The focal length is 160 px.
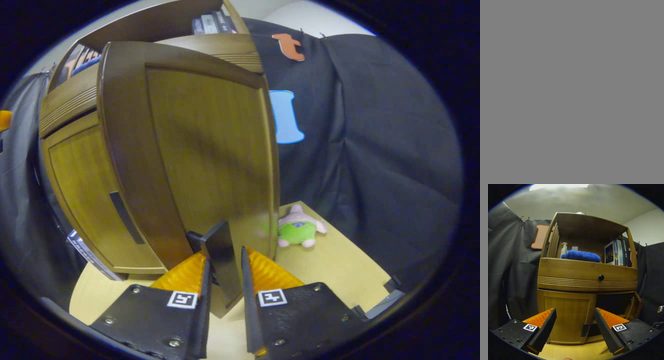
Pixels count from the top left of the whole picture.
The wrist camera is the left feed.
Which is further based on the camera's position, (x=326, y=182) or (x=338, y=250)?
(x=326, y=182)

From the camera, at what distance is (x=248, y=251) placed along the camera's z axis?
0.426 ft

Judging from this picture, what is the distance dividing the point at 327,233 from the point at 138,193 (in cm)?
59.0

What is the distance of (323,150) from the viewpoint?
2.485 ft

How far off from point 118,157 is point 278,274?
0.134 m

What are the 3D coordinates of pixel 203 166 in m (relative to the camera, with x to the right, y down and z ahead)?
(-0.030, -0.013, 0.133)

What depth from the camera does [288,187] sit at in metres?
0.813

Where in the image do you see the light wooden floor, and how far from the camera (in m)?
(344, 260), 0.354 m

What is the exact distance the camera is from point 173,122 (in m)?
0.104

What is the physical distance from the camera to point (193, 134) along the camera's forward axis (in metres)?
0.121

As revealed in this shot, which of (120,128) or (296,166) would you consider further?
(296,166)

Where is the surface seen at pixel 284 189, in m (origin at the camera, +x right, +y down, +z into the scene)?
(0.233, 0.053, 0.812)

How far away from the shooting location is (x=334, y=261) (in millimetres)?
362

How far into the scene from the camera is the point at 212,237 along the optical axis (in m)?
0.114

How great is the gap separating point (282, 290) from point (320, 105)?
33.89 inches

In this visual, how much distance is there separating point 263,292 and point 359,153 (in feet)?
2.926

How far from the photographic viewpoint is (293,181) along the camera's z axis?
2.637 ft

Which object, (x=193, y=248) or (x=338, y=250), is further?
(x=338, y=250)
